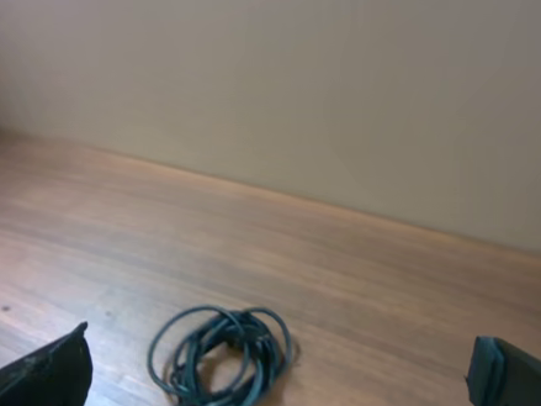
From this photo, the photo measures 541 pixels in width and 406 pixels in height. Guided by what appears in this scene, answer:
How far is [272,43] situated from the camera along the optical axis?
55.5 cm

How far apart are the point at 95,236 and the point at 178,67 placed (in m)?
0.296

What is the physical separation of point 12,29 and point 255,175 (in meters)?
0.542

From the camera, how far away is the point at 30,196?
28.39 inches

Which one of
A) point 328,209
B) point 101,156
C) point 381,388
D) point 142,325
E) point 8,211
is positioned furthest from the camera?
point 101,156

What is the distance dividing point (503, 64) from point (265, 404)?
45.0 cm

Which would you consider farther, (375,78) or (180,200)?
(180,200)

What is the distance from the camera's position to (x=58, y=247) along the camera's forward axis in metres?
0.607

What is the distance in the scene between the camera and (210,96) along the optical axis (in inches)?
25.72

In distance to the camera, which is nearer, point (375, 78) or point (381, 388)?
point (381, 388)

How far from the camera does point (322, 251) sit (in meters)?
0.571

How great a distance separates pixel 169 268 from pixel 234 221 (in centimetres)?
12.9

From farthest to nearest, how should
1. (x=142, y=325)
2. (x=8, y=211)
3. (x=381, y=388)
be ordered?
1. (x=8, y=211)
2. (x=142, y=325)
3. (x=381, y=388)

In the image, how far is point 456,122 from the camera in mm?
498

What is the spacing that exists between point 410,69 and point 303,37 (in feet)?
0.481

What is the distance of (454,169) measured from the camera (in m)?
0.533

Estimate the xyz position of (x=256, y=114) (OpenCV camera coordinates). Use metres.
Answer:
(-0.020, -0.139, 0.630)

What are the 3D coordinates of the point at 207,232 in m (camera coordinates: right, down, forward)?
(-0.095, 0.046, 0.617)

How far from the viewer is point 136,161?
2.637ft

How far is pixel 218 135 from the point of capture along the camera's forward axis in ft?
2.265

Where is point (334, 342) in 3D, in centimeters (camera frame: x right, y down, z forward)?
(7.3, 15.9, 45.1)

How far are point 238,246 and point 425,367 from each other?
0.296 meters

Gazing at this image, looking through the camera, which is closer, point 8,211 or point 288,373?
point 288,373
